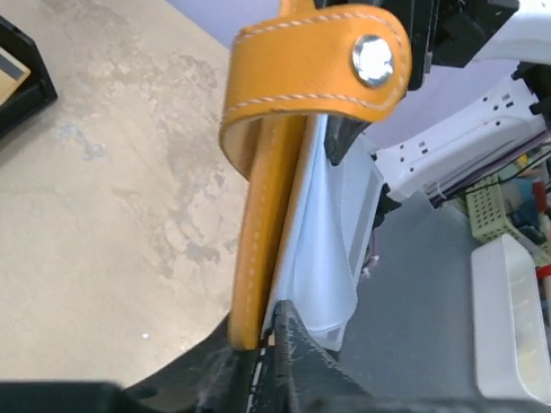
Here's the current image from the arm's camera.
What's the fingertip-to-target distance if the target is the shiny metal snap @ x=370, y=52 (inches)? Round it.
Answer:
3 inches away.
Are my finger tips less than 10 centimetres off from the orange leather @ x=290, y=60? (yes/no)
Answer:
yes
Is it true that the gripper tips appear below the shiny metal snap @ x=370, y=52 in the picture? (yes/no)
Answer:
Yes.
